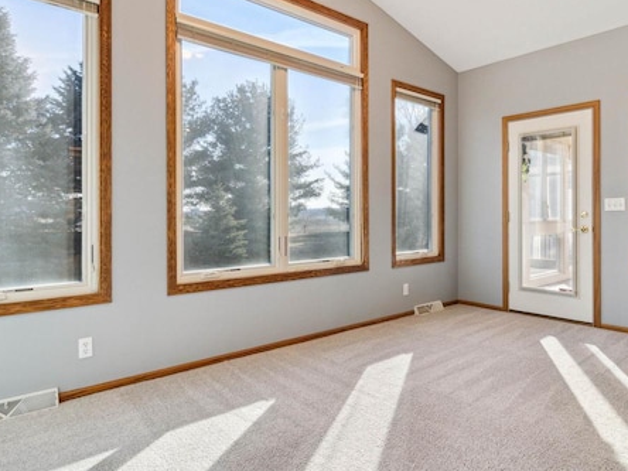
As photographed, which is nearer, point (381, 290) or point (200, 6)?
point (200, 6)

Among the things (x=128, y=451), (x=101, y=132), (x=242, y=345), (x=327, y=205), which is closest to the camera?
(x=128, y=451)

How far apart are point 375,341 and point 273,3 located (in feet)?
9.79

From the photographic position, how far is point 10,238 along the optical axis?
8.42 ft

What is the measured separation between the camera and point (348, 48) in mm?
4276

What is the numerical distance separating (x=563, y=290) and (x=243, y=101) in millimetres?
3655

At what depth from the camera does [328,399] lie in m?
2.68

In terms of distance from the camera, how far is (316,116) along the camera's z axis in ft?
13.1

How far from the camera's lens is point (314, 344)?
3774mm

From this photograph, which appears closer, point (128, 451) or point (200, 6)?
point (128, 451)

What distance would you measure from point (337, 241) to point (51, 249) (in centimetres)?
236

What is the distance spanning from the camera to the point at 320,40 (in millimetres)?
3998

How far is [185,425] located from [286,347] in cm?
138

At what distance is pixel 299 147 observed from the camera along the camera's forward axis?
386 cm

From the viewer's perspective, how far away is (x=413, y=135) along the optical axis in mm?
4887

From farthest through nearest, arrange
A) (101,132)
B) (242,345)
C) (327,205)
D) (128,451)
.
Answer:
(327,205) → (242,345) → (101,132) → (128,451)

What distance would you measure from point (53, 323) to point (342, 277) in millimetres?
2359

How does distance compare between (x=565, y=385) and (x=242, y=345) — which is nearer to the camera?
(x=565, y=385)

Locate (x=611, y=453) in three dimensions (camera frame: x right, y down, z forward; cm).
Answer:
(138, 101, 206)

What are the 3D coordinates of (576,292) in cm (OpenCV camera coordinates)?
(263, 56, 440)

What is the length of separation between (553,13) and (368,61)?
1.74 metres

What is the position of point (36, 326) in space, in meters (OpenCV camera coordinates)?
(-1.59, 0.52, 2.59)

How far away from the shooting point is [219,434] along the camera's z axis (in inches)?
89.6
